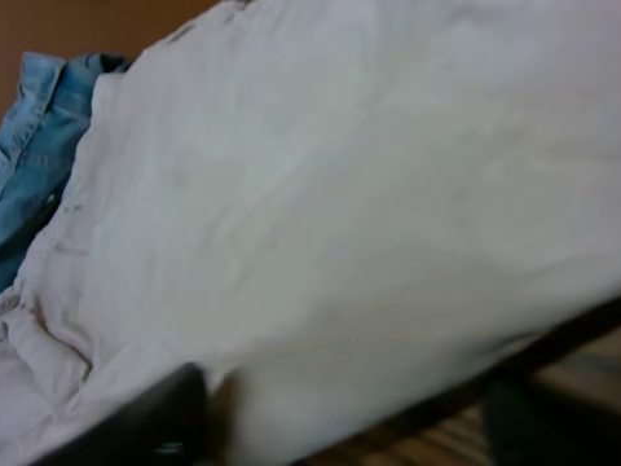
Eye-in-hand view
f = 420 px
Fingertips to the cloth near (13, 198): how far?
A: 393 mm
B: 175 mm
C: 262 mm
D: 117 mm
A
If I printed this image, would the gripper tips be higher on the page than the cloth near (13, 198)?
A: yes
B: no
B
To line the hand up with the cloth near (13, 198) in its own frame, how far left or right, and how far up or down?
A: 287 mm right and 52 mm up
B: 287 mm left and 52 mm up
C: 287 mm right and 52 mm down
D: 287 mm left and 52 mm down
D
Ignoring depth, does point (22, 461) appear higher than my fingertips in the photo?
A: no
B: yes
A
